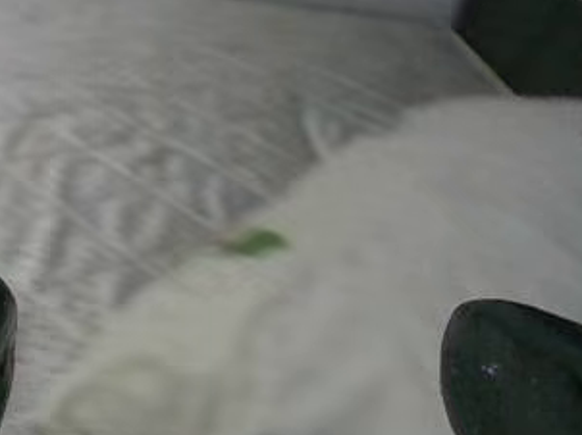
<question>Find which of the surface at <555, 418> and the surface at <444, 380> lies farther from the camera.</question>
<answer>The surface at <444, 380>.</answer>
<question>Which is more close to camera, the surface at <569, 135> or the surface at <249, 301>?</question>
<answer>The surface at <249, 301>.</answer>
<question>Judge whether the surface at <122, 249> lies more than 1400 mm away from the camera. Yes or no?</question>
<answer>No.</answer>
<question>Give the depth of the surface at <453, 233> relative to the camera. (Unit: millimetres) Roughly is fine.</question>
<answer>397 mm.</answer>
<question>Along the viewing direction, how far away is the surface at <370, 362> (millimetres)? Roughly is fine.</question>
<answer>329 mm.</answer>
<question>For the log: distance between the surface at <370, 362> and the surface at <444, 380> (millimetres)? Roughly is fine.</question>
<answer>223 mm.</answer>
